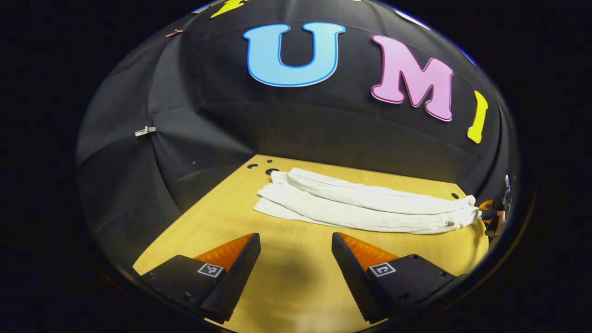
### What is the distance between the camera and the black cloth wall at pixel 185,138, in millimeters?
543mm

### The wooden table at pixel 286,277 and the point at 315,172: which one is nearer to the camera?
the wooden table at pixel 286,277

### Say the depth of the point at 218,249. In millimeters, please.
95mm

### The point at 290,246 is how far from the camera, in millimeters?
258mm

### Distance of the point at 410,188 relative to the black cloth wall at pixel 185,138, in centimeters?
101.6cm

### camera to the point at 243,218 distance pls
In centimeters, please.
32.5cm

